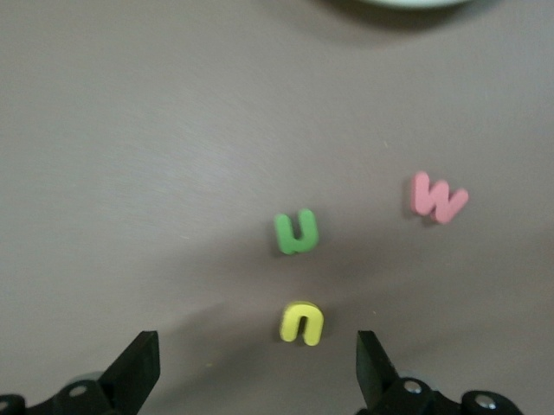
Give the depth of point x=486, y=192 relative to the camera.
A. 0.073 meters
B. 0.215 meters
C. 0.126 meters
B.
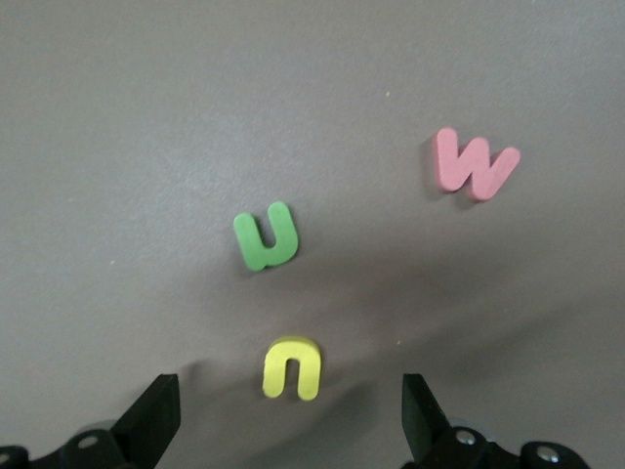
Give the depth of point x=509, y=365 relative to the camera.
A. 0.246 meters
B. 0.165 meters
B.
